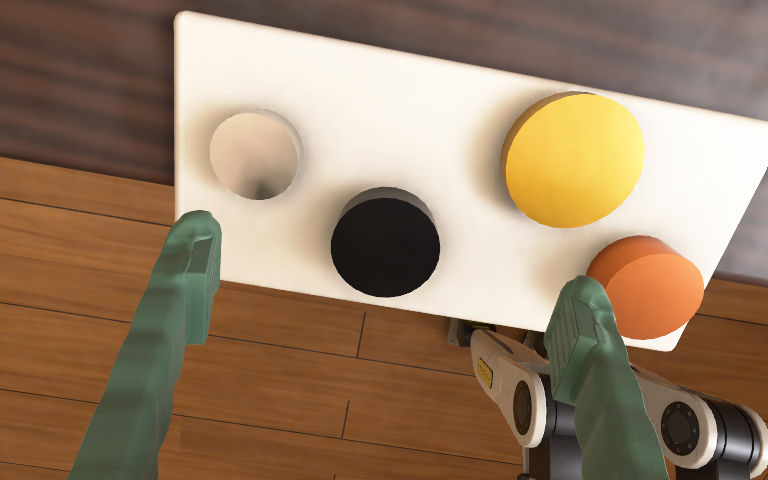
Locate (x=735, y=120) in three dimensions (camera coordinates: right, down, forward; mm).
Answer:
(148, -50, 194)

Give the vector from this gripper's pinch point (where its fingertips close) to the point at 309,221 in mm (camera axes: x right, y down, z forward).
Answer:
(-37, -24, 39)

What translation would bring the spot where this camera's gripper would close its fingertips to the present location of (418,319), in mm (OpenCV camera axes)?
(82, 178, 950)

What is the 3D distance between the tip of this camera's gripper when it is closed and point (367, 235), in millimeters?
31

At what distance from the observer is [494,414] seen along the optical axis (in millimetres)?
1240

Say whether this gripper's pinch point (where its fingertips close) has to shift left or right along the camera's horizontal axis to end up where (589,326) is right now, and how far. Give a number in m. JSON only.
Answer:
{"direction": "right", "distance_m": 0.062}

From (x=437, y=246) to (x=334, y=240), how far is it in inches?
1.77

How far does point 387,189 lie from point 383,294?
1.88 inches

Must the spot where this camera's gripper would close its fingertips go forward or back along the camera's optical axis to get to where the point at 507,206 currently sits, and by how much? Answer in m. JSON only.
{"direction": "forward", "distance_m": 0.034}

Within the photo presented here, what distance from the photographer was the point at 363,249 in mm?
203

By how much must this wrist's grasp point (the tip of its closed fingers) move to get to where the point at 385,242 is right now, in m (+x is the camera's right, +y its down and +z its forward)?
(-0.002, -0.014, 0.025)

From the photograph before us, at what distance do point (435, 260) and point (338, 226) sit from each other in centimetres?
4.5

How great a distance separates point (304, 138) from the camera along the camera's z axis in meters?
0.200

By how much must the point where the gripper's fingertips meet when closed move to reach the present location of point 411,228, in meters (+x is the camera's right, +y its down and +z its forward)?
(0.010, -0.020, 0.022)

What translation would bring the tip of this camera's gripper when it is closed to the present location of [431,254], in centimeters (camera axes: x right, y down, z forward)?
(1.9, -0.9, 2.7)

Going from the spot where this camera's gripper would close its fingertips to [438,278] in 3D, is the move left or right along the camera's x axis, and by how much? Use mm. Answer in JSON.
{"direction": "right", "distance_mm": 24}

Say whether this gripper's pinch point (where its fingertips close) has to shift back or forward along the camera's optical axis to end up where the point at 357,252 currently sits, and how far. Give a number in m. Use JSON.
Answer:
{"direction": "forward", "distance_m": 0.027}

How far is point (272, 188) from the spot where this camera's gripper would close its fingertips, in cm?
6.4

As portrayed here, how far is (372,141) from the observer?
200 millimetres

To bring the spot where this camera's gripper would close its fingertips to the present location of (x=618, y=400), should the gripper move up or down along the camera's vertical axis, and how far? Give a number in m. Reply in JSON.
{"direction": "down", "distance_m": 0.025}
